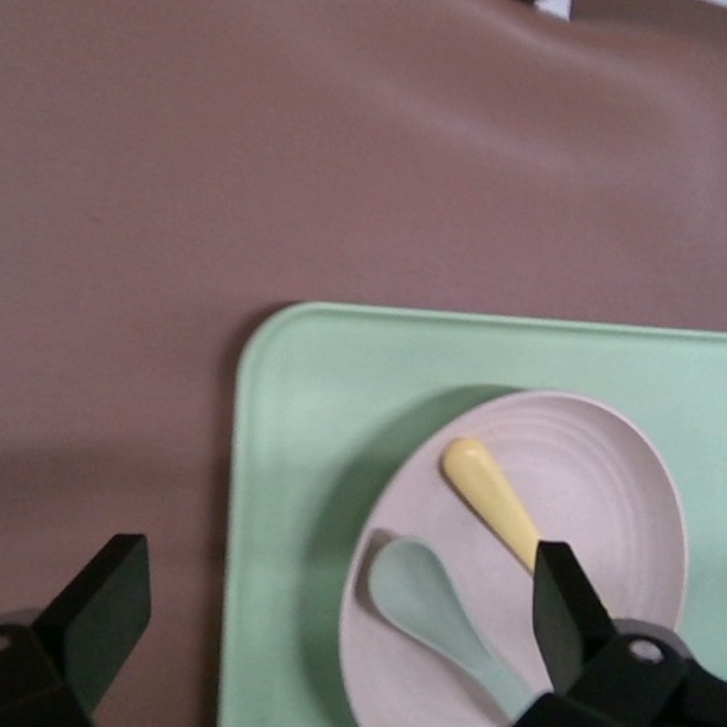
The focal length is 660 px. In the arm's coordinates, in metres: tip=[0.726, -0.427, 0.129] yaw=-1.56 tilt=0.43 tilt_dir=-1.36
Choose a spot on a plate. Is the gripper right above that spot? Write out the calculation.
Plate: at (592, 483)
Spot straight below the gripper: (240, 478)
Offset right in the image ~ 0.181 m
Offset up in the image ~ -0.020 m
Image right, in the arm's axes = (cos(yaw), sin(yaw)) = (cos(-1.56), sin(-1.56)) = (0.011, -1.000)
Image up, in the arm's axes = (-sin(yaw), cos(yaw)) = (1.000, 0.011)
Move = offset right * image right + offset up * image up = 0.181 * (0.011, -1.000) + (-0.020) * (1.000, 0.011) = (-0.018, -0.181) m
Target = tip + move = (0.726, -0.427) + (-0.018, -0.181) = (0.708, -0.608) m
Length of the move = sqrt((-0.018)**2 + (-0.181)**2) = 0.182 m
Lined up (within 0.02 m)? 0.182 >= 0.02, so no
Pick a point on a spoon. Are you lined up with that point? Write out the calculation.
Spoon: at (414, 592)
Spot straight below the gripper: (240, 478)
Offset right in the image ~ 0.076 m
Offset up in the image ~ -0.059 m
Image right, in the arm's axes = (cos(yaw), sin(yaw)) = (cos(-1.56), sin(-1.56)) = (0.011, -1.000)
Image up, in the arm's axes = (-sin(yaw), cos(yaw)) = (1.000, 0.011)
Move = offset right * image right + offset up * image up = 0.076 * (0.011, -1.000) + (-0.059) * (1.000, 0.011) = (-0.058, -0.077) m
Target = tip + move = (0.726, -0.427) + (-0.058, -0.077) = (0.668, -0.504) m
Length of the move = sqrt((-0.058)**2 + (-0.077)**2) = 0.096 m
Lined up (within 0.02 m)? 0.096 >= 0.02, so no
